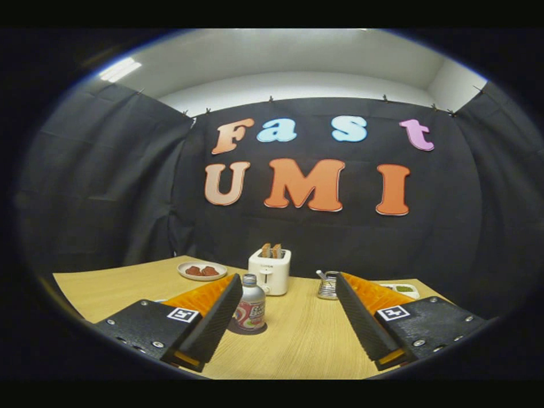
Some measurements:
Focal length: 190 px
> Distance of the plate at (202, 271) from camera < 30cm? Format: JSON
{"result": false}
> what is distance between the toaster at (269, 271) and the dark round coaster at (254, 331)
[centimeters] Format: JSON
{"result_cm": 22.9}
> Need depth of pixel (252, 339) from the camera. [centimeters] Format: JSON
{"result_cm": 31.3}
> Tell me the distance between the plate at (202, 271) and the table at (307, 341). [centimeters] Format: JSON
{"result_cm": 56.0}
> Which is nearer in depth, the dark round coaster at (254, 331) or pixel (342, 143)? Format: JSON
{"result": "dark round coaster at (254, 331)"}
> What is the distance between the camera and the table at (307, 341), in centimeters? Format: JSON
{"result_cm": 31.0}
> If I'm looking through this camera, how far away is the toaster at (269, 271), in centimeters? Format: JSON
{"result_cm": 53.7}
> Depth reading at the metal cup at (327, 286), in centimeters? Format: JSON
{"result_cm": 53.0}
